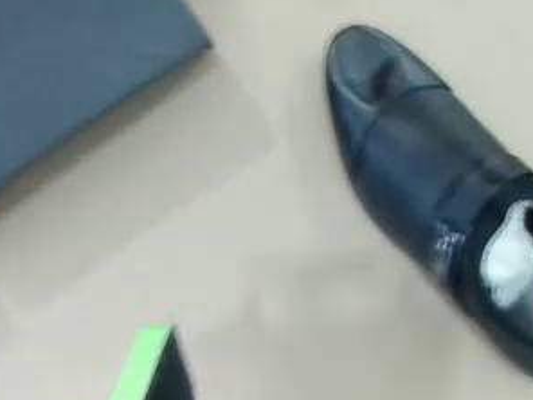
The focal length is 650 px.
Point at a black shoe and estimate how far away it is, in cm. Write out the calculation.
Pixel: (433, 175)
Edge pixels: (411, 256), (512, 156)
Apparent span = √((512 − 411)² + (256 − 156)²) = 142 px
Physical span ≈ 8.6 cm
Depth = focal length × physical span ÷ apparent span = 650 × 8.6 ÷ 142 = 39.4 cm
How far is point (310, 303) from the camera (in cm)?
42.0
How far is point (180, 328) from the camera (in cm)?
40.9
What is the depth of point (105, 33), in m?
0.382
